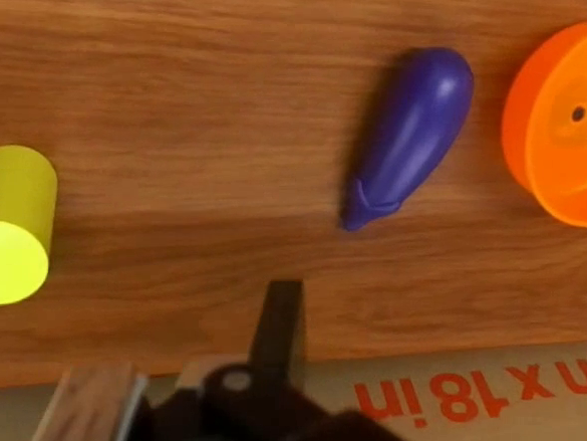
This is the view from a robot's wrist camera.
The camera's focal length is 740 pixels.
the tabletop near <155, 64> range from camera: 28 centimeters
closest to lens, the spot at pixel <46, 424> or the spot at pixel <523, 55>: the spot at pixel <46, 424>
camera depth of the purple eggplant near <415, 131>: 28 centimeters
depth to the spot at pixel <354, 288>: 34 centimeters
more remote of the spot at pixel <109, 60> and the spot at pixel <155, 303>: the spot at pixel <155, 303>
